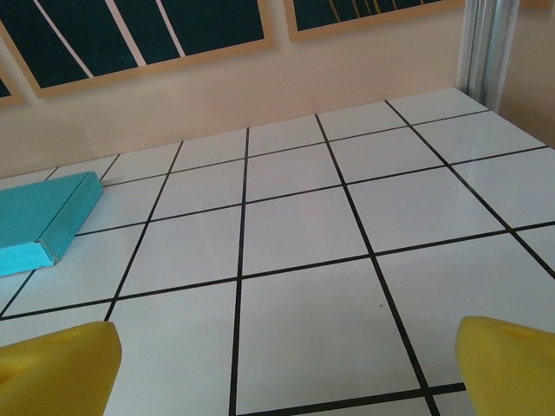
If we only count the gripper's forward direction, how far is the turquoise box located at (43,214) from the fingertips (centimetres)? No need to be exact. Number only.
24
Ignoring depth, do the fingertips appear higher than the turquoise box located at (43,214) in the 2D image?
no
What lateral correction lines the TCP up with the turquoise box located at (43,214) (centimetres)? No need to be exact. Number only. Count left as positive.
+24
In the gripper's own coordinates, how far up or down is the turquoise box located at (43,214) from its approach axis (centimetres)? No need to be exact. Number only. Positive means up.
-8
